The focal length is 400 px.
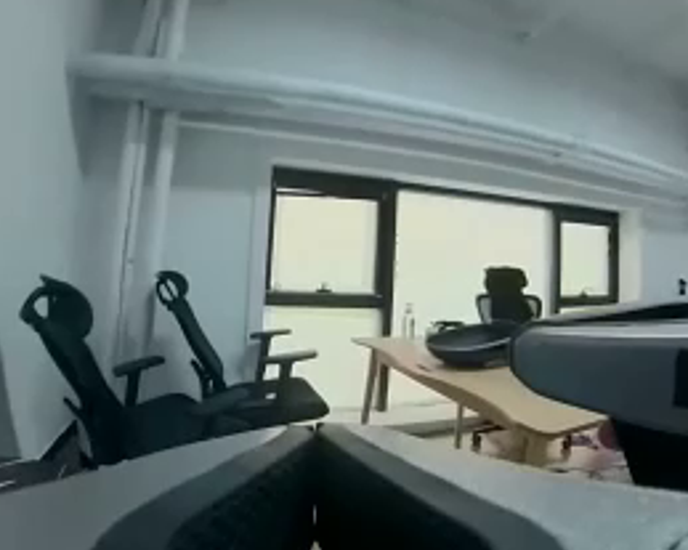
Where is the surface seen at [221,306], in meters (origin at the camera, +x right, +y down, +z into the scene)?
(-0.720, 0.198, 2.317)

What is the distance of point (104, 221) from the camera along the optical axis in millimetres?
2061

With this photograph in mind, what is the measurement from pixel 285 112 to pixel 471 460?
229.6cm

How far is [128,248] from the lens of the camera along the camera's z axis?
6.428 ft

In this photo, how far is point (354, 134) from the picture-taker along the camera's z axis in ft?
8.425

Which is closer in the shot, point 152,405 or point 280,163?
point 152,405

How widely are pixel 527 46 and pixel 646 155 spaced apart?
171.7cm

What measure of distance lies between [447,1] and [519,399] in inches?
113.53

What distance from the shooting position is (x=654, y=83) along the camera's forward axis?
3.509 meters

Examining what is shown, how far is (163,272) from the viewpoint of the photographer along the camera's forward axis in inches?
70.97

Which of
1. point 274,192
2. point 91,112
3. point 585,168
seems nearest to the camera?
point 91,112

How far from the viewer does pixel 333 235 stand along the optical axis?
9.237 feet

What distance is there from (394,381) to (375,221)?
118.3cm

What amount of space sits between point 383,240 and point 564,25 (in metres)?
2.551

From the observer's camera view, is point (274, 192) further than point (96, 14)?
Yes

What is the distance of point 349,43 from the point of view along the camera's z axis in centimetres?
236.7

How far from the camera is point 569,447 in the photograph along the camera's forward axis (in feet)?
7.704

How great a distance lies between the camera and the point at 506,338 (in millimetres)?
1679

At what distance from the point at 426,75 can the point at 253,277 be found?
1805 millimetres

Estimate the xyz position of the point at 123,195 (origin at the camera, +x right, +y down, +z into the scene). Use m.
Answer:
(-1.177, -0.408, 1.929)

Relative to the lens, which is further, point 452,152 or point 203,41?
point 452,152

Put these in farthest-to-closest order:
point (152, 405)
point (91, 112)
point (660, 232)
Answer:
point (660, 232) → point (91, 112) → point (152, 405)

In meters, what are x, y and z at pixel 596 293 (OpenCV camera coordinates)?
(2.471, 0.228, 3.647)
